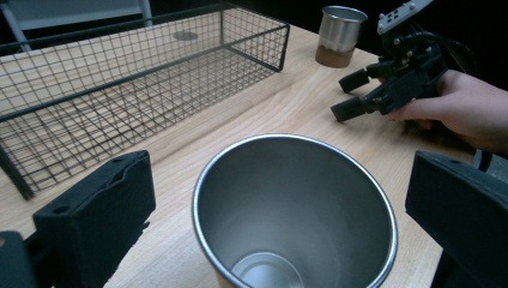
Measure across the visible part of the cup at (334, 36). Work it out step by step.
Real span ≈ 6.7 cm
Edge pixels: (318, 34), (357, 40)
Apparent span = sqrt((357 - 318)^2 + (40 - 34)^2) = 39 px
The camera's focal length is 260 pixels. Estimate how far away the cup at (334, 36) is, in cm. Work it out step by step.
Distance from the camera = focal length * real span / apparent span = 260 * 6.7 / 39 = 44.7 cm
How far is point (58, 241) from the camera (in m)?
0.06
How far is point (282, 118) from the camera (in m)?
0.34
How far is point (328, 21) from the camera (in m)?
0.44
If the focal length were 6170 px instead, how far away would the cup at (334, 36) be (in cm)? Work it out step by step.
Distance from the camera = focal length * real span / apparent span = 6170 * 6.7 / 39 = 1060.0 cm
